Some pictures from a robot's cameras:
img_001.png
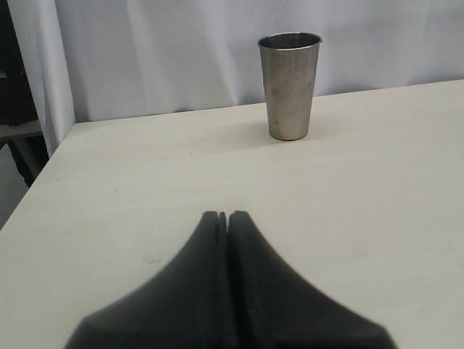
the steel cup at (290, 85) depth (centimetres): 49.5
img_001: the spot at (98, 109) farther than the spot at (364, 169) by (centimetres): 21.3
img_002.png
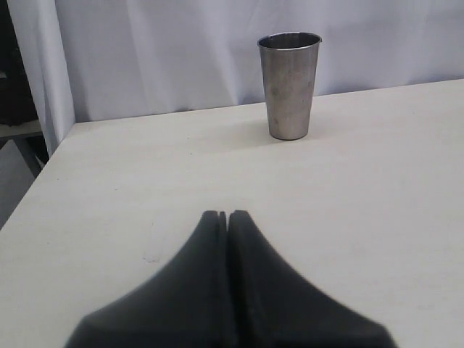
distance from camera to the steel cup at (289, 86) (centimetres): 49.6
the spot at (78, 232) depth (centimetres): 41.8
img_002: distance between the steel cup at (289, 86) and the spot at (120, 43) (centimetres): 31.3
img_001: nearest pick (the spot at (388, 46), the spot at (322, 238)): spot at (322, 238)
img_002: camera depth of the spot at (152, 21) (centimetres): 60.3
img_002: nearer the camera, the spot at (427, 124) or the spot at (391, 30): spot at (427, 124)
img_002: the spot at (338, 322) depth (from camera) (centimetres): 6.0
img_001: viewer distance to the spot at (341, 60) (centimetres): 66.0
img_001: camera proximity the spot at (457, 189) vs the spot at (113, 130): spot at (457, 189)
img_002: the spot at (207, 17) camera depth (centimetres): 60.4
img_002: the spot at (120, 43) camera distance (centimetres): 61.8
